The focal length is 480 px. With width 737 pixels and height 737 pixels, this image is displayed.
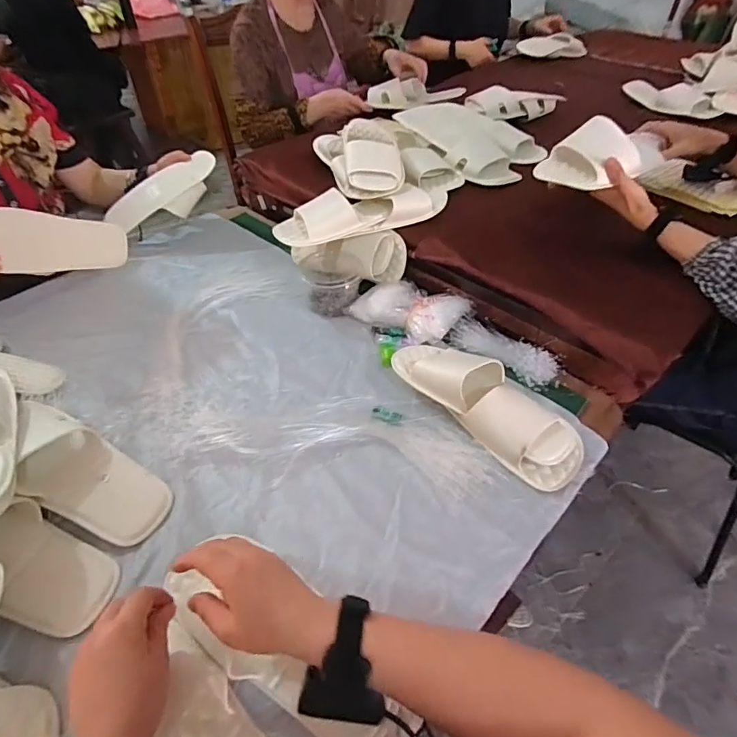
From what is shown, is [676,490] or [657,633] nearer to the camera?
[657,633]

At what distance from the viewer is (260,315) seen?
33.93 inches

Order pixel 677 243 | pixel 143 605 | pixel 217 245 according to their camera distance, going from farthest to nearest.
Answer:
1. pixel 217 245
2. pixel 677 243
3. pixel 143 605

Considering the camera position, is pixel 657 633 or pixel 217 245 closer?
pixel 217 245

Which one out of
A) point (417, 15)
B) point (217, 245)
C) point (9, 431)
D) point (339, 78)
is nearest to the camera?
point (9, 431)

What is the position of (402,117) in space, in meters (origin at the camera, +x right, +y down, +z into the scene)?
(0.077, -0.570, 1.075)

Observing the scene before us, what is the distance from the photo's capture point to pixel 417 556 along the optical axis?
0.550m

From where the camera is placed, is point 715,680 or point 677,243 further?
point 715,680

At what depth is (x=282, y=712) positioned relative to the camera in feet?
1.469

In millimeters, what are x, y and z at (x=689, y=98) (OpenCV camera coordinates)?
(861, -724, 1291)

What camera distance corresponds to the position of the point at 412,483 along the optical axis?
0.608m

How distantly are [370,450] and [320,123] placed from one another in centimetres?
103.8

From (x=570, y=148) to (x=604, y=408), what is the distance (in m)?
0.412

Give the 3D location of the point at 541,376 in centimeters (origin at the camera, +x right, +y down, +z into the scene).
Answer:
(26.4, 1.3, 73.4)

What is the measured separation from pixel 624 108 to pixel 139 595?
1563 mm

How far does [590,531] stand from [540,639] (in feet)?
1.017

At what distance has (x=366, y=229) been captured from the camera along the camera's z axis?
2.857 ft

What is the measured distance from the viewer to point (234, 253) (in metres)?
0.992

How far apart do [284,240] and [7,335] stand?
1.733 feet

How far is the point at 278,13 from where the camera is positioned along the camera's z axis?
127.6cm

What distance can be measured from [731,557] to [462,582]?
1.127 m

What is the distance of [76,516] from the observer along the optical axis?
1.834 ft

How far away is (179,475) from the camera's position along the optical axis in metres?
0.619
